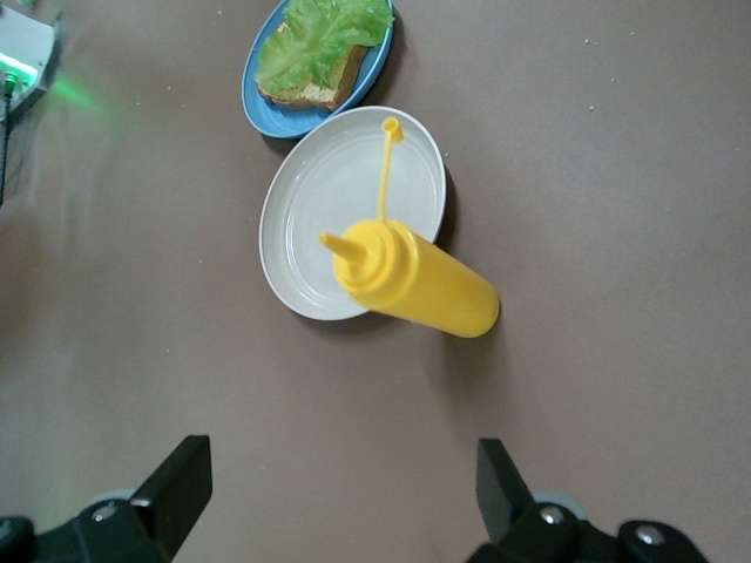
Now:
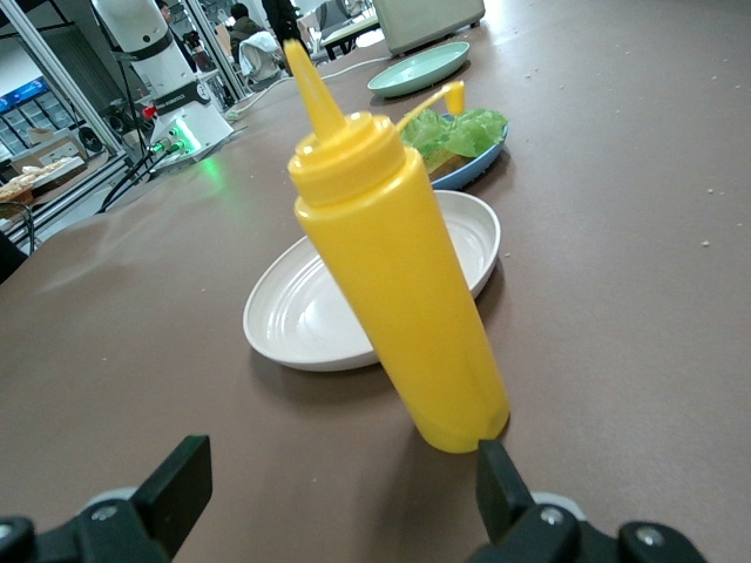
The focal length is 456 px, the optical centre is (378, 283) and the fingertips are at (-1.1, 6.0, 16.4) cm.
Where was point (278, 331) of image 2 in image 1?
[297, 276]
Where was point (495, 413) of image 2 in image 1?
[491, 310]
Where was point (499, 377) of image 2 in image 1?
[489, 286]
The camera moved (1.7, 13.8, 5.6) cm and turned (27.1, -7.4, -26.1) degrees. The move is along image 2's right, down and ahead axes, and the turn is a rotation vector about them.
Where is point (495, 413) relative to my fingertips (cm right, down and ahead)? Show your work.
Match in image 1: (491, 310)
Lens distortion: small
Corrected for the turn = (491, 310) rotated by (-27.1, 7.4, 26.1) degrees = (497, 629)
Shift in y = 629 - 413 = 216 px
Pixels from centre = 629 - 283 = 346 px
Depth = (focal length × move down - pixels from centre × move ahead) / shift = (456 × 13.8 - 346 × 5.6) / 216 = (6292.8 - 1937.6) / 216 = 4355.2 / 216 = 20.2 cm
Right of the camera = (x - centre x) × depth / focal length = (495 - 378) × 20.2 / 456 = 5.2 cm
Down from the camera = (y - centre y) × depth / focal length = (413 - 283) × 20.2 / 456 = 5.8 cm
Offset = (right, down, depth) - fingertips = (5.2, 5.8, 20.2) - (-1.1, 6.0, 16.4) = (6.3, -0.2, 3.8) cm
Between the fingers? no
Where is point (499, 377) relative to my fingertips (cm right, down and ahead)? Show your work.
Match in image 1: (489, 286)
Lens distortion: small
Corrected for the turn = (489, 286) rotated by (-27.1, 7.4, 26.1) degrees = (505, 596)
Shift in y = 596 - 377 = 219 px
Pixels from centre = 596 - 283 = 313 px
Depth = (focal length × move down - pixels from centre × move ahead) / shift = (456 × 13.8 - 313 × 5.6) / 219 = (6292.8 - 1752.8) / 219 = 4540 / 219 = 20.7 cm
Right of the camera = (x - centre x) × depth / focal length = (499 - 378) × 20.7 / 456 = 5.5 cm
Down from the camera = (y - centre y) × depth / focal length = (377 - 283) × 20.7 / 456 = 4.3 cm
Offset = (right, down, depth) - fingertips = (5.5, 4.3, 20.7) - (-1.1, 6.0, 16.4) = (6.6, -1.7, 4.3) cm
Between the fingers? no
